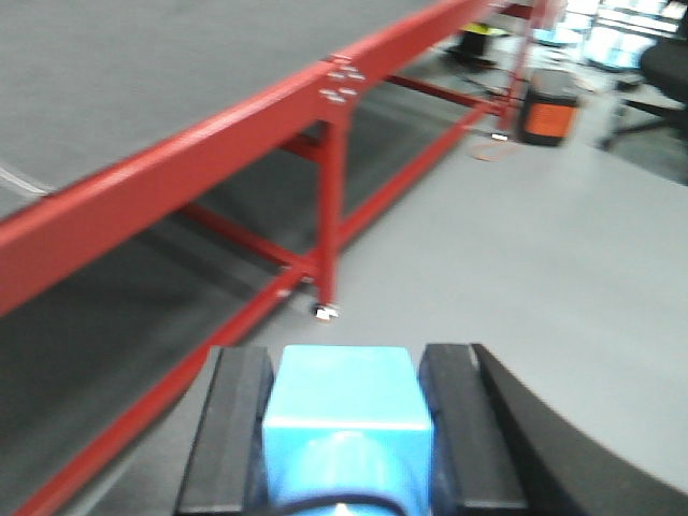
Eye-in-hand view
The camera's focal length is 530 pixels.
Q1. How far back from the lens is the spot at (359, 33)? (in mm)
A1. The spot at (359, 33) sits about 1196 mm away.

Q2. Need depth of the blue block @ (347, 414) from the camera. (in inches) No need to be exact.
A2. About 4 in.

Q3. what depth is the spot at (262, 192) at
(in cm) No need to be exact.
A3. I'd estimate 206 cm.

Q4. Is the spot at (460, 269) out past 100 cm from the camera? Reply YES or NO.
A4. YES.

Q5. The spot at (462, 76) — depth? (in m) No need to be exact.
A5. 2.97 m from the camera.

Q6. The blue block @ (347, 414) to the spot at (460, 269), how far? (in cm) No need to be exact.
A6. Somewhere around 171 cm.

